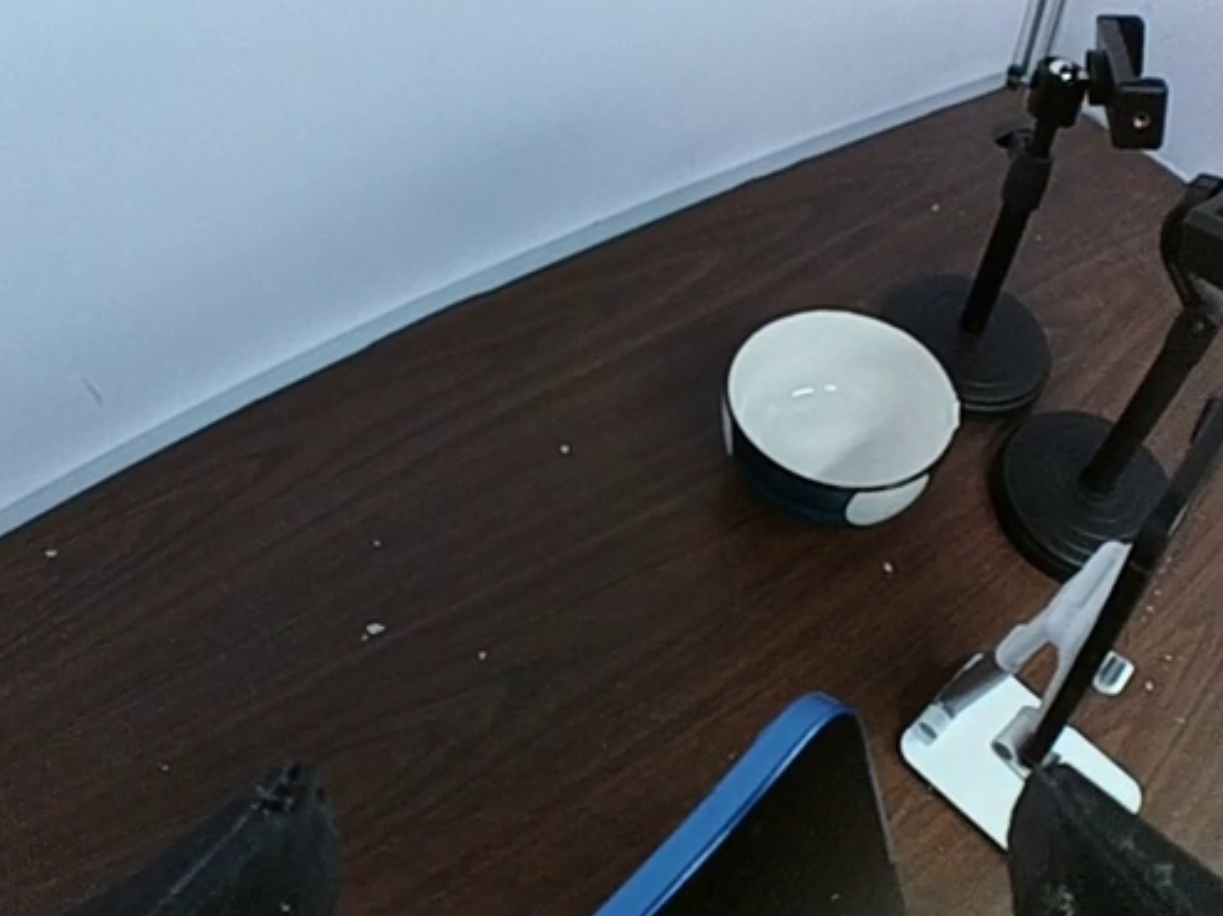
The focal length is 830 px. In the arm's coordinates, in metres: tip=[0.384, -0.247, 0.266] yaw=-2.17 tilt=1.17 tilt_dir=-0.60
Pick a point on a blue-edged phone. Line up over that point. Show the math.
Blue-edged phone: pixel (778, 872)
Where the gripper would land: (672, 863)
Gap right in the picture ≈ 0.020 m
Gap up in the picture ≈ 0.001 m
Picture right, in the arm's axes = (cos(yaw), sin(yaw)) = (cos(-2.17), sin(-2.17)) = (-0.564, -0.826)
Picture up, in the arm's axes = (-sin(yaw), cos(yaw)) = (0.826, -0.564)
Move = gap right × picture right + gap up × picture up = 0.020 × (-0.564, -0.826) + 0.001 × (0.826, -0.564) = (-0.010, -0.017) m
Target = tip + move = (0.384, -0.247) + (-0.010, -0.017) = (0.374, -0.264) m
Length of the move = √((-0.010)² + (-0.017)²) = 0.01972 m
Lined up before moving (within 0.02 m)? 0.01972 < 0.02, so yes
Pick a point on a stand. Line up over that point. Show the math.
Stand: pixel (986, 340)
Where the gripper would land: (672, 863)
Gap right in the picture ≈ 0.191 m
Gap up in the picture ≈ 0.325 m
Picture right, in the arm's axes = (cos(yaw), sin(yaw)) = (cos(-2.17), sin(-2.17)) = (-0.564, -0.826)
Picture up, in the arm's axes = (-sin(yaw), cos(yaw)) = (0.826, -0.564)
Move = gap right × picture right + gap up × picture up = 0.191 × (-0.564, -0.826) + 0.325 × (0.826, -0.564) = (0.161, -0.341) m
Target = tip + move = (0.384, -0.247) + (0.161, -0.341) = (0.545, -0.588) m
Length of the move = √(0.161² + (-0.341)²) = 0.377 m
Lined up before moving (within 0.02 m)? 0.377 ≥ 0.02, so no
